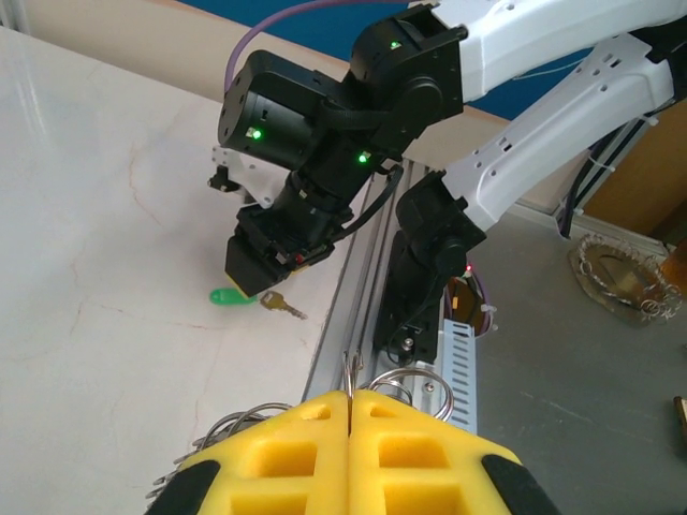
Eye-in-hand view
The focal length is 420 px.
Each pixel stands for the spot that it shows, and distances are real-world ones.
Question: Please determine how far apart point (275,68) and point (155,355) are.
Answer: 27.1cm

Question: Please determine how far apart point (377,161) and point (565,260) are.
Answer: 47.8cm

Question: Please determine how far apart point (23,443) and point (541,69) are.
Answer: 71.3cm

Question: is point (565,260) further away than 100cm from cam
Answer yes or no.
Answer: No

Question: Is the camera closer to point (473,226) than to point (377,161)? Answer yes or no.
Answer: No

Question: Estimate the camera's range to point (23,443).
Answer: 31.0cm

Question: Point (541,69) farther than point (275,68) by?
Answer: 32.0cm

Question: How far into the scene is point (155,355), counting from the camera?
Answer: 38.3cm

